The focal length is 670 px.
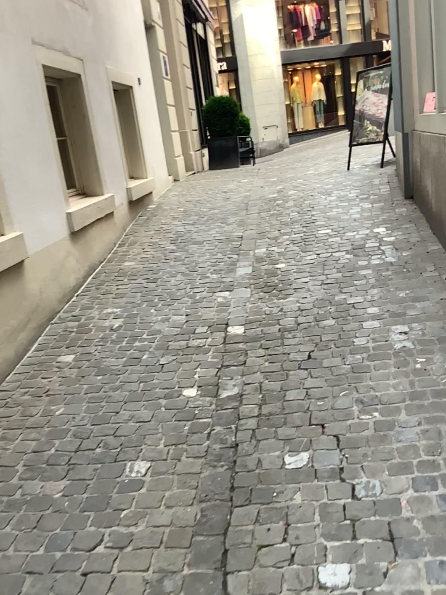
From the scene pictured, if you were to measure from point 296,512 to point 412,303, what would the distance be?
1923 mm

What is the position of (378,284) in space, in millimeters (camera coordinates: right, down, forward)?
(986, -79, 4249)

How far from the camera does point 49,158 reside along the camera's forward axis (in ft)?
16.1

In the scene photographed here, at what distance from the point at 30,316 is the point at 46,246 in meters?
0.74

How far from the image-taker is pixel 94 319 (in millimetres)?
4384

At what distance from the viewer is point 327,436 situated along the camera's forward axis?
269 centimetres

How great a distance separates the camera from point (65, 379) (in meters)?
3.55

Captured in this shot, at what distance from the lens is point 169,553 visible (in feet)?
7.13

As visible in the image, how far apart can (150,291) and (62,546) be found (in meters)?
2.72

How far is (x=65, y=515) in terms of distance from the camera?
2.43m

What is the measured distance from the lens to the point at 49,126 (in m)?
5.01

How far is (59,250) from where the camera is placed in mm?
4844

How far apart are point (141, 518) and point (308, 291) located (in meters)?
2.33

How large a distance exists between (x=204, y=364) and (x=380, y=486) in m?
1.43

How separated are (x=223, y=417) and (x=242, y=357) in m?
0.63

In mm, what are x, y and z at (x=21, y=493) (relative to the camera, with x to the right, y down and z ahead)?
(-787, 764, 2594)

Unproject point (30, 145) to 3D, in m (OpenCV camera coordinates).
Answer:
(-1.28, -1.01, 4.54)

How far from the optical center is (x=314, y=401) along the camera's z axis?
2.98m
